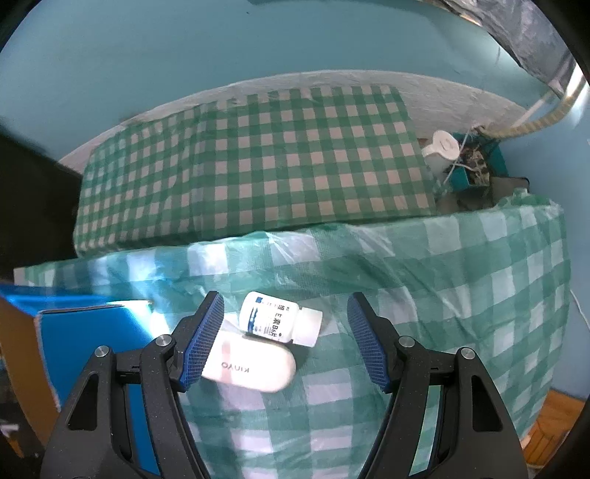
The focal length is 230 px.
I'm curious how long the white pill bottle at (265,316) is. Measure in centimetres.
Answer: 4.9 centimetres
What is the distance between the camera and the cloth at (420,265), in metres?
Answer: 0.148 metres
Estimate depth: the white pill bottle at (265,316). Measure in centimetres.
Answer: 13.0 centimetres
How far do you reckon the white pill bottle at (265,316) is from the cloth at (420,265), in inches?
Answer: 4.6 inches
